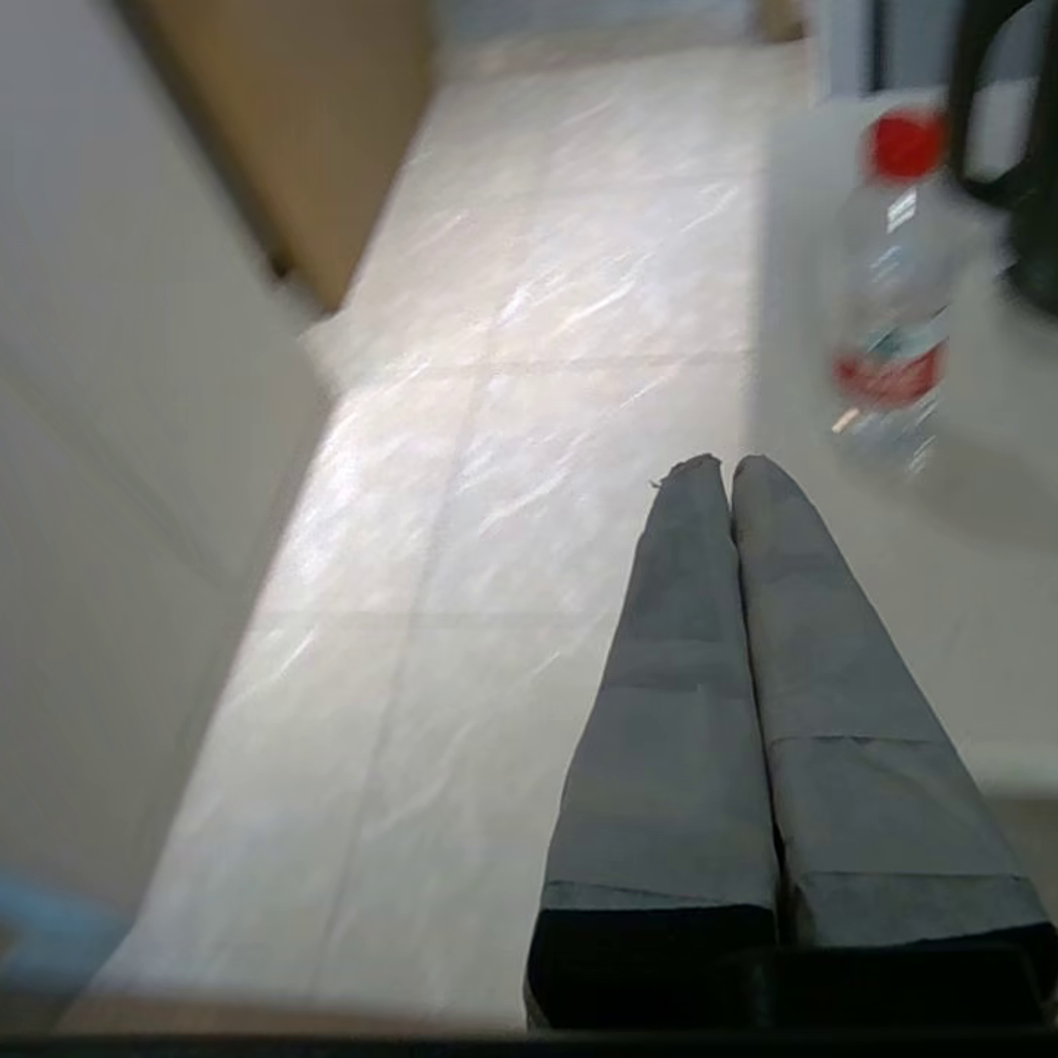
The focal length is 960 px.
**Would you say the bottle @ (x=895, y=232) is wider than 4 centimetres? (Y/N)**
Y.

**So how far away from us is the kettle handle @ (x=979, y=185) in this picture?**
57.0 centimetres.

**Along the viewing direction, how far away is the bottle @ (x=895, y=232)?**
46.0 centimetres.

